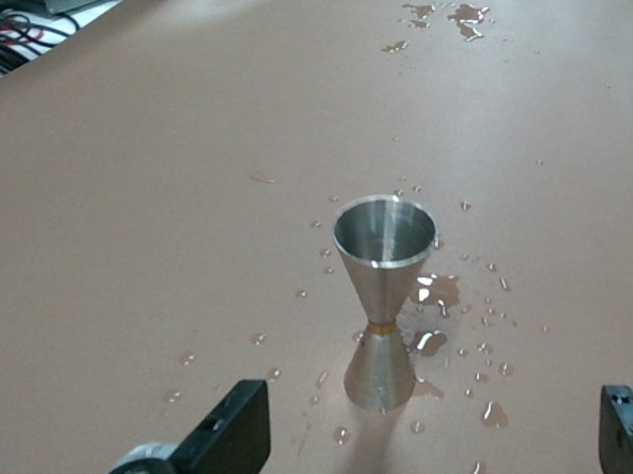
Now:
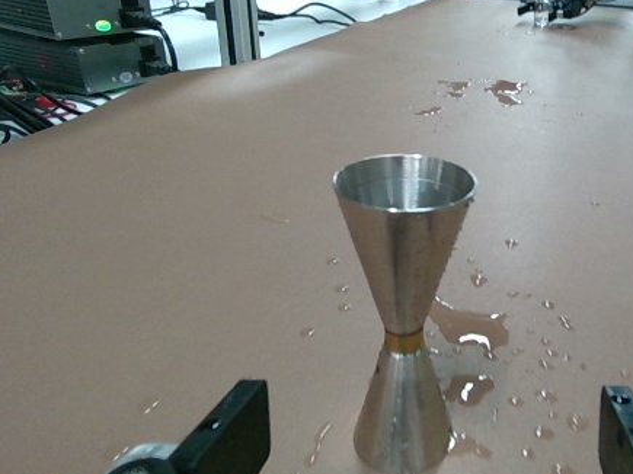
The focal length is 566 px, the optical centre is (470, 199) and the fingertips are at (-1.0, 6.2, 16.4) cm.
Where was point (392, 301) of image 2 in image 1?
[376, 308]
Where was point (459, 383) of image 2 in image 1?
[420, 335]
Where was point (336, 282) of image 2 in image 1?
[321, 246]
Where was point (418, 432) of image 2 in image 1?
[392, 384]
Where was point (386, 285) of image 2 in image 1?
[371, 300]
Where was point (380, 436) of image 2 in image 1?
[365, 387]
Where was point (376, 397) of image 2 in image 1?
[361, 362]
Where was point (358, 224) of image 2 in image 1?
[353, 268]
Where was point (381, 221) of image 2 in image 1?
[369, 271]
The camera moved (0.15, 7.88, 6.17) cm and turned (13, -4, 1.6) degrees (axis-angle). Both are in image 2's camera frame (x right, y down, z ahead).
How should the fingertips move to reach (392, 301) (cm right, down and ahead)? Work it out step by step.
Match in image 1: (376, 308)
Lens distortion: small
Without the rotation = (376, 308) rotated by (-13, 4, -1.6) degrees = (416, 450)
Shift in y = 450 − 301 = 149 px
Pixels from centre = 450 − 199 = 251 px
Depth = (focal length × move down − pixels from centre × move ahead) / shift = (566 × 7.88 − 251 × 6.17) / 149 = (4460.08 − 1548.67) / 149 = 2911.41 / 149 = 19.5 cm
Right of the camera = (x − centre x) × depth / focal length = (392 − 470) × 19.5 / 566 = -2.7 cm
Down from the camera = (y − centre y) × depth / focal length = (301 − 199) × 19.5 / 566 = 3.5 cm
Offset = (right, down, depth) − fingertips = (-2.7, 3.5, 19.5) − (-1.0, 6.2, 16.4) = (-1.7, -2.7, 3.1) cm
Would closing now pinch that exact spot? no
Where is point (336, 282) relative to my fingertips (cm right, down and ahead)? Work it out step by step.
Match in image 1: (321, 246)
Lens distortion: small
Without the rotation = (321, 246) rotated by (-13, 4, -1.6) degrees = (360, 382)
Shift in y = 382 − 282 = 100 px
Pixels from centre = 382 − 199 = 183 px
Depth = (focal length × move down − pixels from centre × move ahead) / shift = (566 × 7.88 − 183 × 6.17) / 100 = (4460.08 − 1129.11) / 100 = 3330.97 / 100 = 33.3 cm
Right of the camera = (x − centre x) × depth / focal length = (336 − 470) × 33.3 / 566 = -7.9 cm
Down from the camera = (y − centre y) × depth / focal length = (282 − 199) × 33.3 / 566 = 4.9 cm
Offset = (right, down, depth) − fingertips = (-7.9, 4.9, 33.3) − (-1.0, 6.2, 16.4) = (-6.9, -1.3, 16.9) cm
Would closing now pinch that exact spot? no
